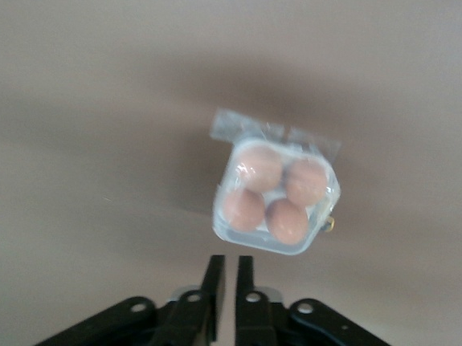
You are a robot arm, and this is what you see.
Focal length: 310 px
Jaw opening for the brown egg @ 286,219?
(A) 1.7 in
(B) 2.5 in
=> A
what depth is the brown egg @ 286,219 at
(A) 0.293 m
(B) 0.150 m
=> A
